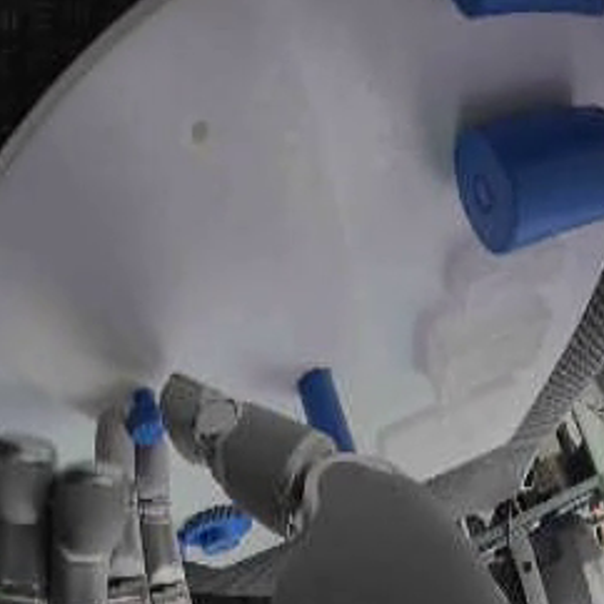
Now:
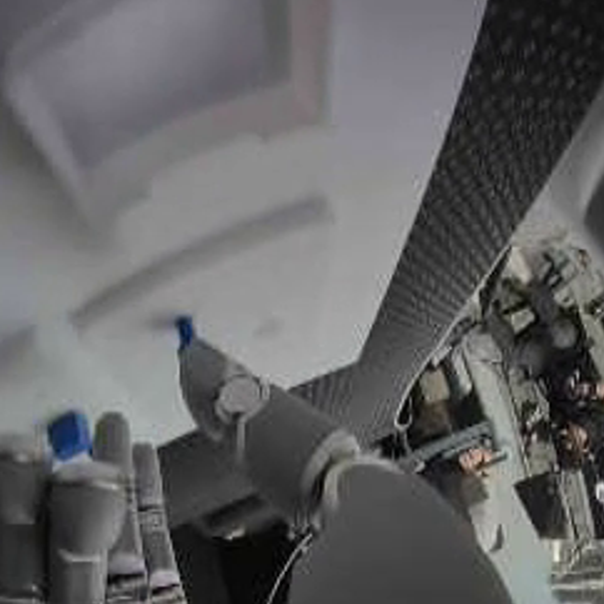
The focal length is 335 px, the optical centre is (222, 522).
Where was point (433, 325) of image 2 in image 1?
[553, 415]
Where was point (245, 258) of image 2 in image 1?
[469, 407]
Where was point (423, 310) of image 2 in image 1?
[547, 409]
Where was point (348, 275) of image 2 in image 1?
[510, 404]
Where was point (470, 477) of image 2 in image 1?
[584, 534]
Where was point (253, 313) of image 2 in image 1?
[460, 430]
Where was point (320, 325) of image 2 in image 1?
[488, 431]
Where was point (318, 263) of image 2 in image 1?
[498, 402]
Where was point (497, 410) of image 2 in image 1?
out of view
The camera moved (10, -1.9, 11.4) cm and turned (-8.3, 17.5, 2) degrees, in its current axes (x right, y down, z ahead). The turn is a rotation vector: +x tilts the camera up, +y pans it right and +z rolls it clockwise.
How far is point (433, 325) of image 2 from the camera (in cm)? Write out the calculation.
In image 1: (553, 415)
Lens distortion: too large to triangulate
Depth ≈ 24.2 cm
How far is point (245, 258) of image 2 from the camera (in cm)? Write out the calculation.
In image 1: (469, 407)
Lens distortion: too large to triangulate
Depth ≈ 11.8 cm
